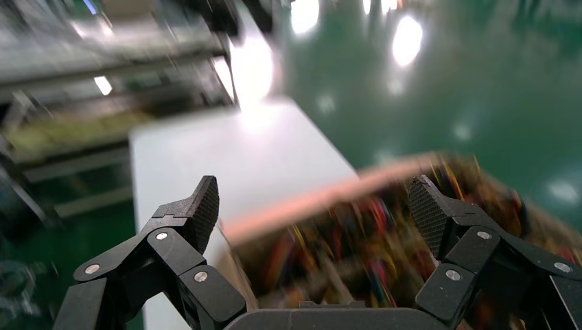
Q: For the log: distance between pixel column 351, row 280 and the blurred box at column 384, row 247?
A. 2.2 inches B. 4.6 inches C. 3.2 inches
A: A. 2.2 inches
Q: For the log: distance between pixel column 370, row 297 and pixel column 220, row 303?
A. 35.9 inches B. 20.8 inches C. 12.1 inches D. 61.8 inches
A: C. 12.1 inches
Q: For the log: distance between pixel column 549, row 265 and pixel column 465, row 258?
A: 1.0 inches
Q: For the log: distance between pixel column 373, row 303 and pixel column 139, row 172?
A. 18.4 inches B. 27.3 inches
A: B. 27.3 inches
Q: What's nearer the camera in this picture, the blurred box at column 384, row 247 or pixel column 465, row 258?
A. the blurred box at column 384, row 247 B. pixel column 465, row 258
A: B. pixel column 465, row 258
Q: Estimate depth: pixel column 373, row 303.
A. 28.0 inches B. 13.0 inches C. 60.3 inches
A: B. 13.0 inches
